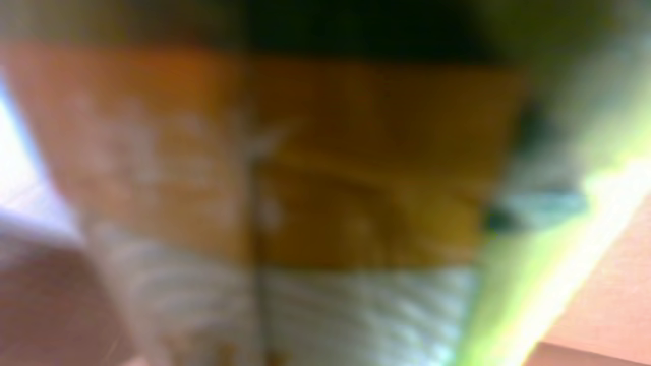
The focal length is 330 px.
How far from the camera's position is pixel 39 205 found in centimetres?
11.3

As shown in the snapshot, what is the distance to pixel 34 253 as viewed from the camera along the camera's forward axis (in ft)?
0.369

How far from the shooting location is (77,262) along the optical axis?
12.2cm

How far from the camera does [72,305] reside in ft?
0.393

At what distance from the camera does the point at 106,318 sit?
0.418 feet

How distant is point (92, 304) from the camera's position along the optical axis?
0.124m

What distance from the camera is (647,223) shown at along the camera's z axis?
268mm
